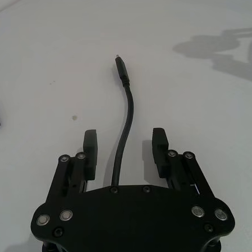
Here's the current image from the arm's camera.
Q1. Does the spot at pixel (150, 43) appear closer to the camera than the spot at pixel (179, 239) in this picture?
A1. No

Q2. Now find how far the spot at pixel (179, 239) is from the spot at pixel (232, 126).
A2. approx 0.125 m

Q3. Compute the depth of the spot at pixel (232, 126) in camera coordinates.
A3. Close to 0.184 m.

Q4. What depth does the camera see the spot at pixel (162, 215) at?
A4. 0.097 m from the camera.

